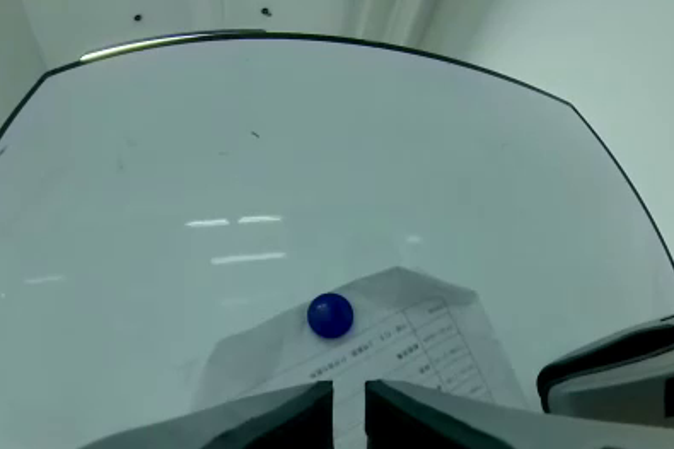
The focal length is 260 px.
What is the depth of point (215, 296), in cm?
15.4
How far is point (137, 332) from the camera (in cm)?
13.3
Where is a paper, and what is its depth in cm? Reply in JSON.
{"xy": [422, 330], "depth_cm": 17.0}
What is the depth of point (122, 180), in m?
0.175
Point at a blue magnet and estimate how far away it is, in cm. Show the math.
Position in the image: (331, 313)
Edge pixels: (307, 316), (352, 316)
Apparent size = 352 - 307 = 45 px
Physical size ~ 2.7 cm
Depth = focal length * physical size / apparent size = 260 * 2.7 / 45 = 15.6 cm
